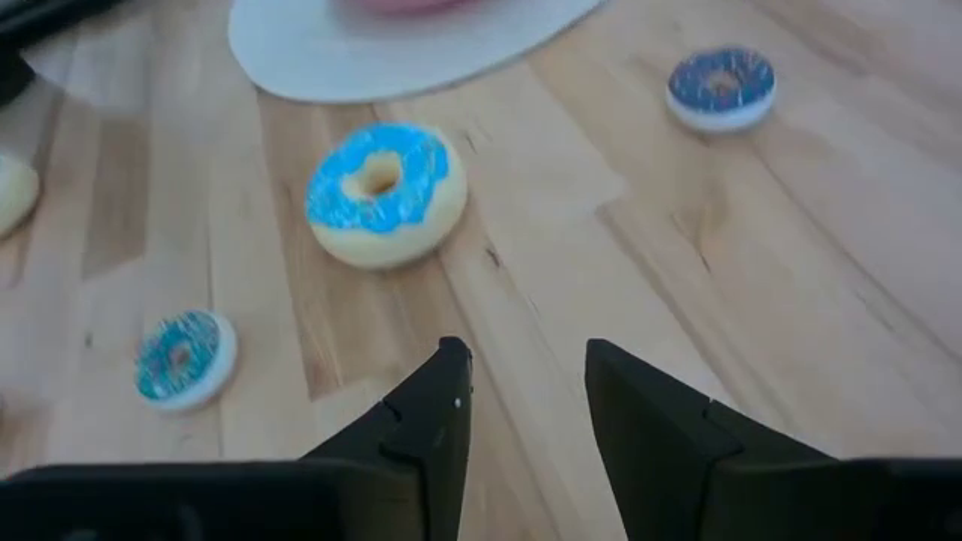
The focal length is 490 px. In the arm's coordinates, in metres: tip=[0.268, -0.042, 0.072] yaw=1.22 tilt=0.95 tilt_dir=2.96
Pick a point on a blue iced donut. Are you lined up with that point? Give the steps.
Blue iced donut: pixel (723, 81)
Going straight down, the gripper lands at: (564, 451)
Gap right in the picture ≈ 0.092 m
Gap up in the picture ≈ 0.162 m
Picture right, in the arm's axes = (cos(yaw), sin(yaw)) = (cos(1.22), sin(1.22)) = (0.344, 0.939)
Picture up, in the arm's axes = (-sin(yaw), cos(yaw)) = (-0.939, 0.344)
Move = gap right * picture right + gap up * picture up = 0.092 * (0.344, 0.939) + 0.162 * (-0.939, 0.344) = (-0.120, 0.142) m
Target = tip + move = (0.268, -0.042) + (-0.120, 0.142) = (0.148, 0.100) m
Distance to move = sqrt((-0.120)^2 + 0.142^2) = 0.186 m
Lined up (within 0.02 m)? 0.186 >= 0.02, so no
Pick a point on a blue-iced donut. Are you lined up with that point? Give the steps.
Blue-iced donut: pixel (188, 350)
Going straight down, the gripper lands at: (564, 451)
Gap right in the picture ≈ -0.168 m
Gap up in the picture ≈ 0.050 m
Picture right, in the arm's axes = (cos(yaw), sin(yaw)) = (cos(1.22), sin(1.22)) = (0.344, 0.939)
Picture up, in the arm's axes = (-sin(yaw), cos(yaw)) = (-0.939, 0.344)
Move = gap right * picture right + gap up * picture up = -0.168 * (0.344, 0.939) + 0.050 * (-0.939, 0.344) = (-0.105, -0.141) m
Target = tip + move = (0.268, -0.042) + (-0.105, -0.141) = (0.163, -0.183) m
Distance to move = sqrt((-0.105)^2 + (-0.141)^2) = 0.176 m
Lined up (within 0.02 m)? 0.176 >= 0.02, so no
